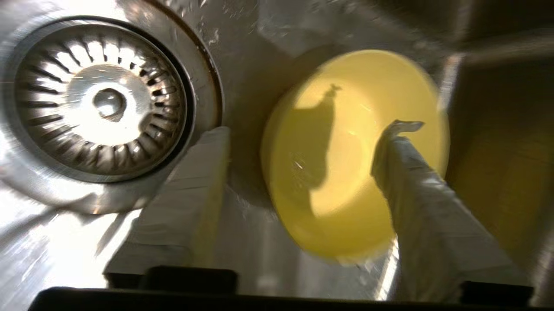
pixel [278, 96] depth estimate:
23cm
